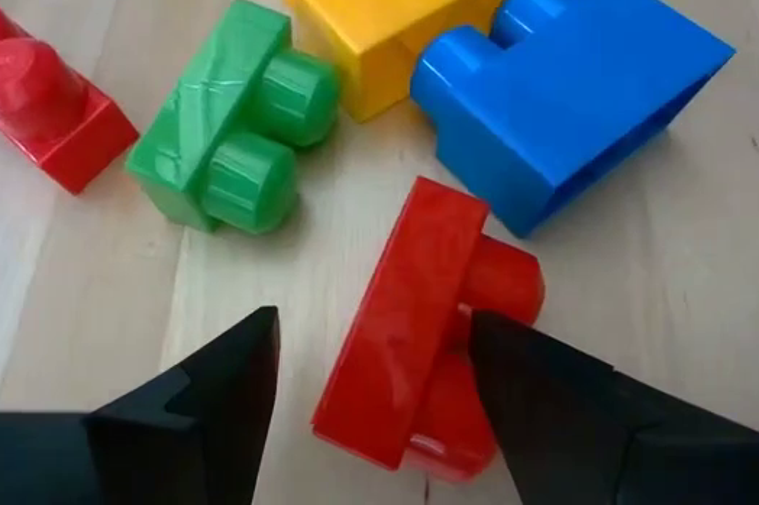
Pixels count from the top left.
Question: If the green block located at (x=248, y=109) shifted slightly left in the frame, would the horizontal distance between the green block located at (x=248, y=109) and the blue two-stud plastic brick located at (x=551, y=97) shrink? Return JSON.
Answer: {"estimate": "no"}

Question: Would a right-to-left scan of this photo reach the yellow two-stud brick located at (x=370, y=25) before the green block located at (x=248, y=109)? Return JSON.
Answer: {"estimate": "yes"}

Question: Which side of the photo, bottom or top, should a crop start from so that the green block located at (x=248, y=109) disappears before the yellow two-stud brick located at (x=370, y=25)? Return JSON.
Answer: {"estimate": "bottom"}

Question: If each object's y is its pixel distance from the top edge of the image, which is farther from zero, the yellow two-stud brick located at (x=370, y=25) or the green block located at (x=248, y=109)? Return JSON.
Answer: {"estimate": "the green block"}

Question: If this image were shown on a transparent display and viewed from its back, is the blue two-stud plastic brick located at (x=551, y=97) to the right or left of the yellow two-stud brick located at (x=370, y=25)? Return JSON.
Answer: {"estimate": "left"}

